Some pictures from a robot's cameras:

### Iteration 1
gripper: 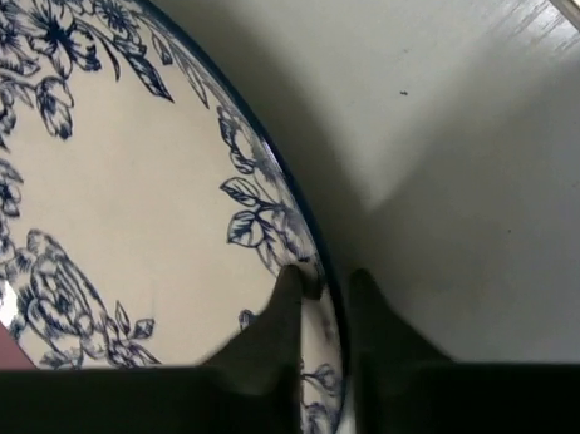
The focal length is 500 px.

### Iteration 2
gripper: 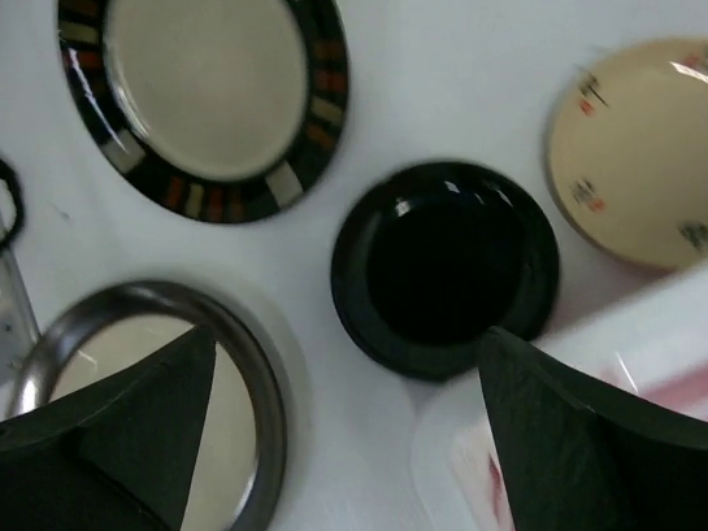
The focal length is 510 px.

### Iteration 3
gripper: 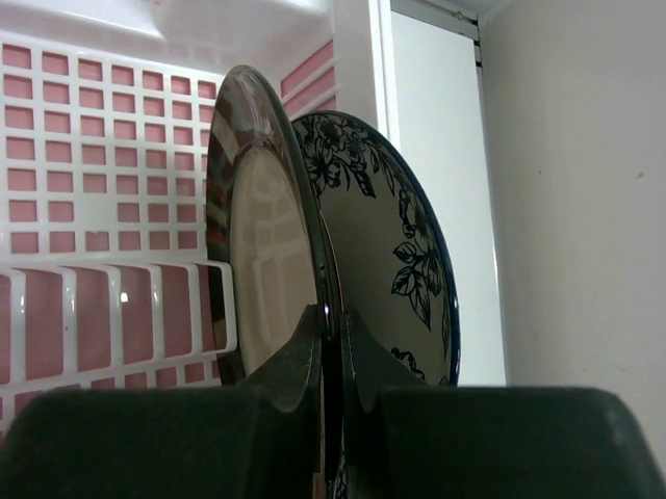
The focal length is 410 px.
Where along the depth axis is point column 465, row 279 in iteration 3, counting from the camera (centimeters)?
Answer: 48.8 cm
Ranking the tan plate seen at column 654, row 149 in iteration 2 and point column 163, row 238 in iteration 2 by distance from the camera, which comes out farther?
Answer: point column 163, row 238 in iteration 2
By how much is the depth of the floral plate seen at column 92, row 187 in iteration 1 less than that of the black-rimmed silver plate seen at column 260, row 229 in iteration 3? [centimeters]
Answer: 4.6 cm
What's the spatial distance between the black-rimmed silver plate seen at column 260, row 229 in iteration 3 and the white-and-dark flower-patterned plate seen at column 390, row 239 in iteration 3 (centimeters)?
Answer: 8.9 cm
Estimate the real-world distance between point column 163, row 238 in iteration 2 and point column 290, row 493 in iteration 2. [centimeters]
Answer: 21.7 cm
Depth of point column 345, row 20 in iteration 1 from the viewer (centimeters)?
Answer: 11.7 cm
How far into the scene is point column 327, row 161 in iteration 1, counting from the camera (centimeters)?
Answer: 13.7 cm
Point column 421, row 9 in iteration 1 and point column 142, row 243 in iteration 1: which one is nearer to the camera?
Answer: point column 421, row 9 in iteration 1
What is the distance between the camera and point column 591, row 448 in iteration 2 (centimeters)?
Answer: 8.1 cm
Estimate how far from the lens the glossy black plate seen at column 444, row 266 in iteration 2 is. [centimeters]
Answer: 34.7 cm
